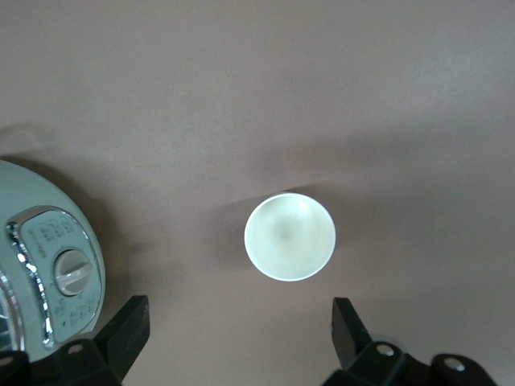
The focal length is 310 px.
Tell me whether the jaws would still fall short of the cup at (290, 232) once pushed 300 millimeters along their axis. -> no
Find the gripper displacement, left-right and up-down in the camera view, that aligns it with the cup at (290, 232). [mm] Just the number. Positive means left and down. -> -44, -6
